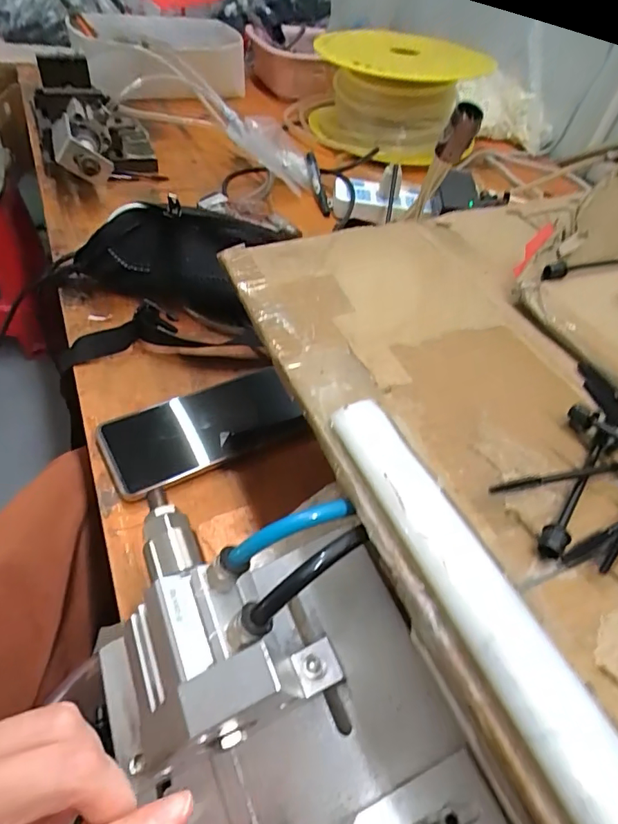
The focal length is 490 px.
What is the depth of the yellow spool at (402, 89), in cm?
80.0
